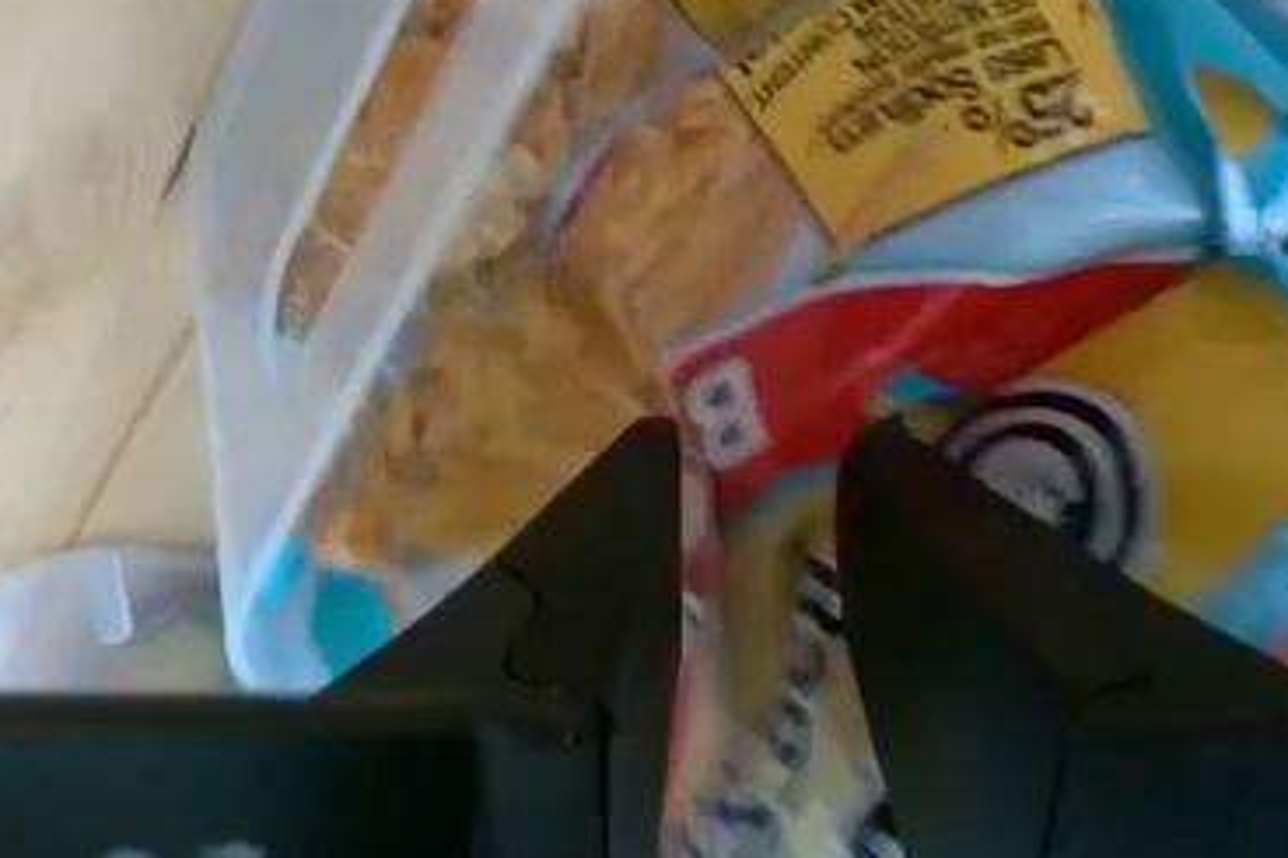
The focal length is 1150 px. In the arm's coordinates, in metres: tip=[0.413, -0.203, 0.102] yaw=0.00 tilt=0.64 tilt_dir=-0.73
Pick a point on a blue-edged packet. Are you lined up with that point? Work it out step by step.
Blue-edged packet: at (1062, 481)
Going straight down, the gripper lands at: (770, 468)
Error right in the picture ≈ 0.020 m
Error up in the picture ≈ 0.005 m
Picture right, in the arm's axes = (cos(yaw), sin(yaw)) = (cos(0.00), sin(0.00)) = (1.000, 0.000)
Picture up, in the arm's axes = (-sin(yaw), cos(yaw)) = (0.000, 1.000)
Move = error right * picture right + error up * picture up = 0.020 * (1.000, 0.000) + 0.005 * (0.000, 1.000) = (0.020, 0.005) m
Goal = tip + move = (0.413, -0.203) + (0.020, 0.005) = (0.433, -0.198) m
Distance to move = sqrt(0.020^2 + 0.005^2) = 0.021 m
Lined up (within 0.02 m)? 0.021 >= 0.02, so no
